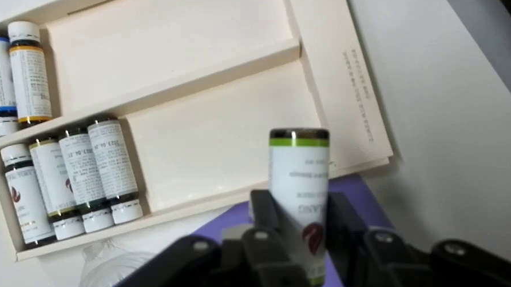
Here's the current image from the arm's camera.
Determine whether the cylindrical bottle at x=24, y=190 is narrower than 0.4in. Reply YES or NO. NO.
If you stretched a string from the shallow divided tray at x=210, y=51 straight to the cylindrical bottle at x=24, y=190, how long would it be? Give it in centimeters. 17.4cm.
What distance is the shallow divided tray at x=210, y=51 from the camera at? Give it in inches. 12.5in.
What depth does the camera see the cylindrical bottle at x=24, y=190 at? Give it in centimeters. 31.5cm.
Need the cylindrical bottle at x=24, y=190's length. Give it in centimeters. 7.9cm.
